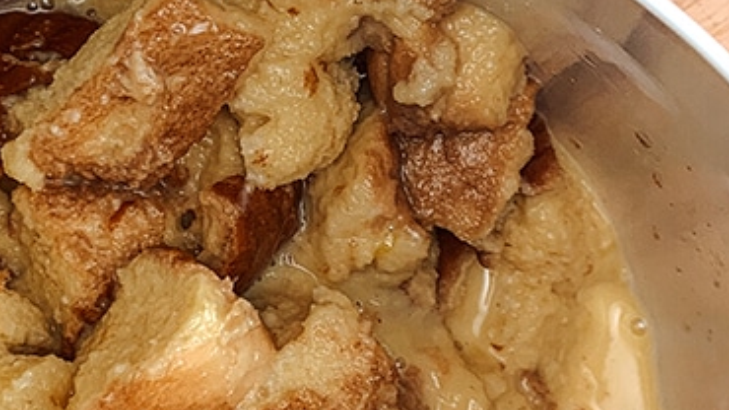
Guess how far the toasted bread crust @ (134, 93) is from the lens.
41.6 cm
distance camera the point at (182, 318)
40.7 cm
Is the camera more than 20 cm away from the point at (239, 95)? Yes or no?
yes
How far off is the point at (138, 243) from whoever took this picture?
43.0 cm
